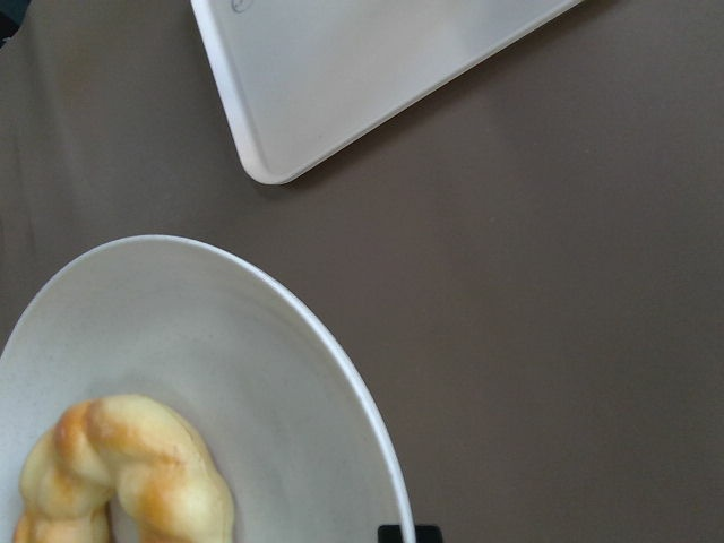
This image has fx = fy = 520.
In terms of depth, which comes first from the camera: the spot at pixel (50, 390) or the spot at pixel (198, 274)? the spot at pixel (198, 274)
In terms of depth, which comes first from the camera: the spot at pixel (234, 225) or the spot at pixel (347, 342)? the spot at pixel (347, 342)
Any idea how far the spot at pixel (347, 342) is from the spot at pixel (50, 390) (inches)? 6.8 inches
Depth to the spot at pixel (358, 77), please. (in inches) 13.9 inches
Can you tell how far the spot at pixel (370, 212) is from the camera (inches)? 13.4 inches
Depth reading at the spot at pixel (413, 80) (inches)? 13.1 inches
Length of the straight line joining the spot at pixel (198, 274) and the spot at pixel (358, 77) (inches)? 8.8 inches
